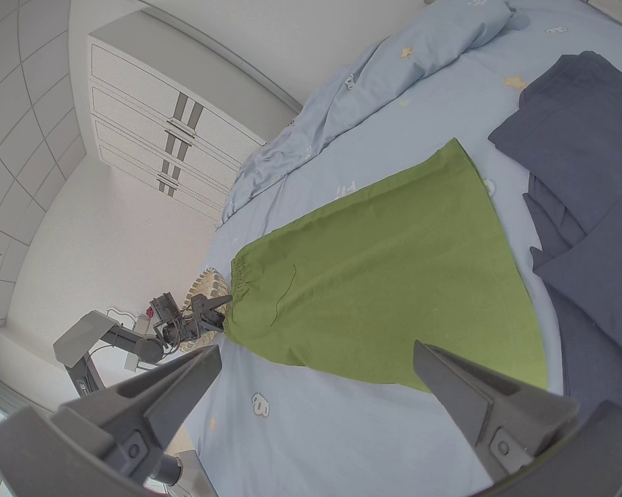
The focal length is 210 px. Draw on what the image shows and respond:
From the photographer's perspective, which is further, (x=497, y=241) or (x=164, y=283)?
(x=164, y=283)

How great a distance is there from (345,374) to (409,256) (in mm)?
142

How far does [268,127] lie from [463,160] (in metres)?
1.39

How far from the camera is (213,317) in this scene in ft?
1.42

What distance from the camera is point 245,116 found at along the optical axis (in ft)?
3.87

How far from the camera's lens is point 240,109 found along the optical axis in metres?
1.17

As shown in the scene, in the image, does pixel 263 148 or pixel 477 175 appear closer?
pixel 477 175

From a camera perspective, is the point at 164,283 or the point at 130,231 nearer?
the point at 130,231

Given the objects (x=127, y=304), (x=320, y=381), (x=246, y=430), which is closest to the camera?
(x=320, y=381)

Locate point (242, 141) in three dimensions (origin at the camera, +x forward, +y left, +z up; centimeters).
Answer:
(128.0, 46.7, 72.2)

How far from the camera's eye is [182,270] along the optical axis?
266.6 cm

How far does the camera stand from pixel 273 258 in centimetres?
41.5

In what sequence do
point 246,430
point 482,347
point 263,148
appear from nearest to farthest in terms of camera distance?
point 482,347, point 246,430, point 263,148

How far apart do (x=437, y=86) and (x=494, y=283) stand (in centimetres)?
38.8

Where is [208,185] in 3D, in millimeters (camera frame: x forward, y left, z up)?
(1794, 965, 592)

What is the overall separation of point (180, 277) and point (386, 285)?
318.2 cm

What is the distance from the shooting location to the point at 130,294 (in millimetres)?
2411

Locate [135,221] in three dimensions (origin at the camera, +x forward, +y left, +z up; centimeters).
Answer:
(220.2, 227.0, 34.4)

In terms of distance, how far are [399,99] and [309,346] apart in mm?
511

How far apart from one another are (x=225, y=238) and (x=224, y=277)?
352mm

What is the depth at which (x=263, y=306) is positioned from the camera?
1.110 ft

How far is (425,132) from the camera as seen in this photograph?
281mm

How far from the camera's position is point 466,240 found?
0.570ft
